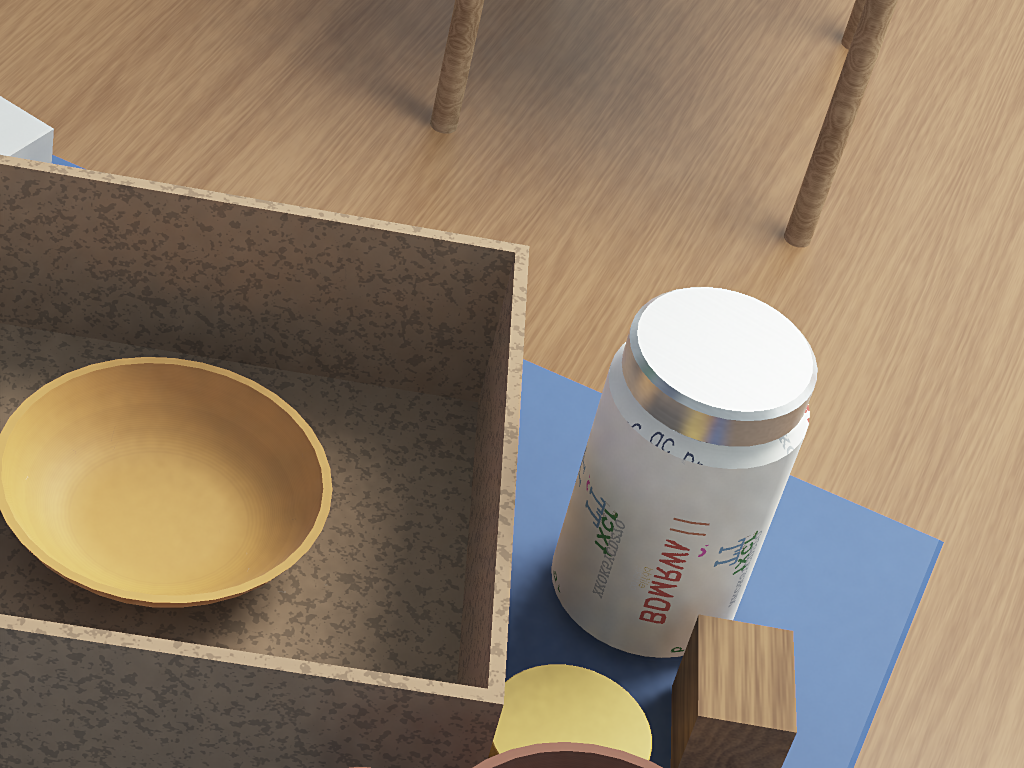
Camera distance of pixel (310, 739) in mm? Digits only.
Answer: 652
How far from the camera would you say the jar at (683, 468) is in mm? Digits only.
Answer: 693
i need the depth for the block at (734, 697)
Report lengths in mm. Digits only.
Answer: 706
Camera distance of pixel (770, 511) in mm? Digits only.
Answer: 724
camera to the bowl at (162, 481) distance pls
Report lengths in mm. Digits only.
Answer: 766
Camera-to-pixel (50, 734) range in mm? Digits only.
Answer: 655
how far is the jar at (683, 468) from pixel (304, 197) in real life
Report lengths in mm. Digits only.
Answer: 1572
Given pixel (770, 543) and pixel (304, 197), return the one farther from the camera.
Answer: pixel (304, 197)
